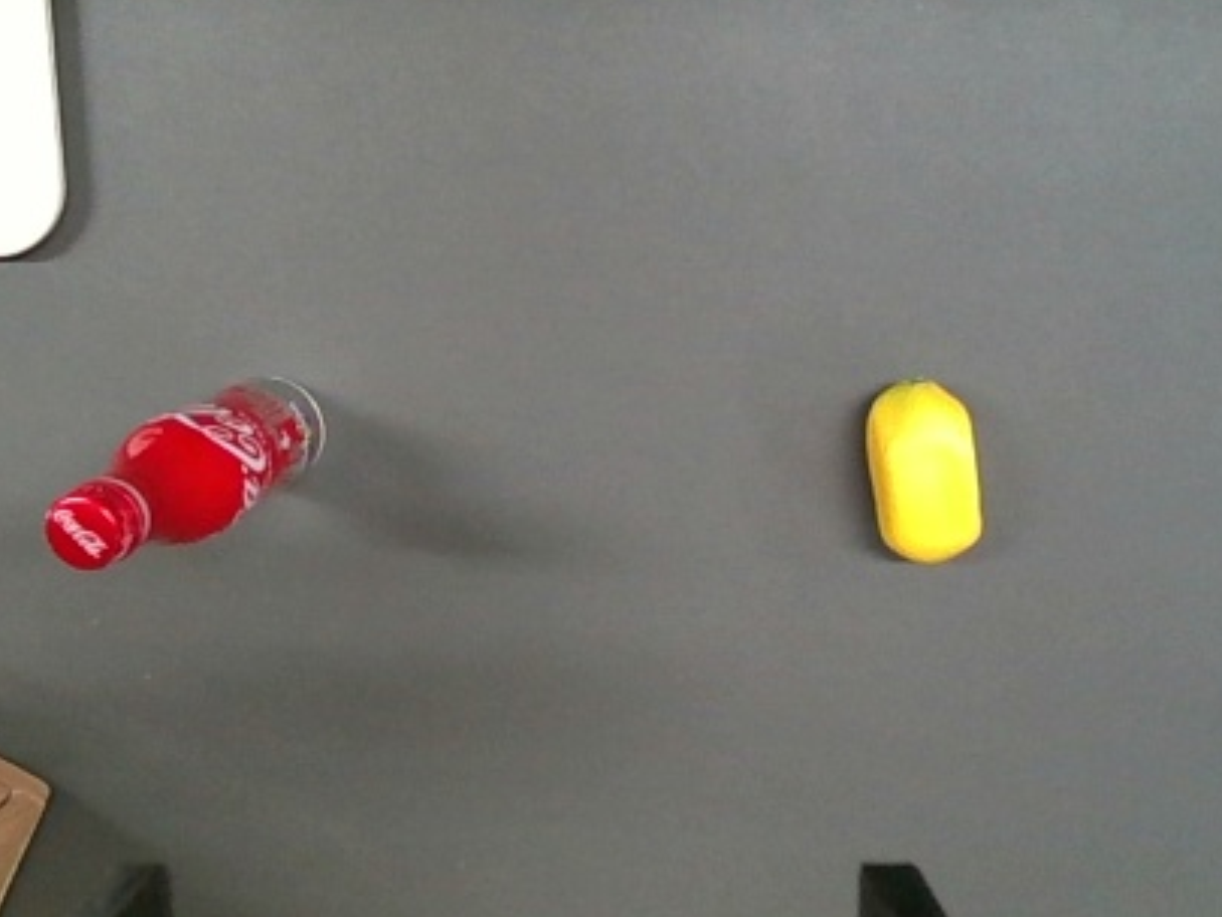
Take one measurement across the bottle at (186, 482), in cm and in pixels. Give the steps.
True span ≈ 4.8 cm
Opposite edges: (154, 418), (211, 531)
Apparent span = √((211 - 154)² + (531 - 418)²) = 127 px
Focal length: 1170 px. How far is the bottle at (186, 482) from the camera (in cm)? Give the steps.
Distance = focal length · true span / apparent span = 1170 · 4.8 / 127 = 44.2 cm
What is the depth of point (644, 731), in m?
0.580
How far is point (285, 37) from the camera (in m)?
0.513
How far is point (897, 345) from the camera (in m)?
0.526
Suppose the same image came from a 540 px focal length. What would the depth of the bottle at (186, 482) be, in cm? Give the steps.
Distance = focal length · true span / apparent span = 540 · 4.8 / 127 = 20.4 cm
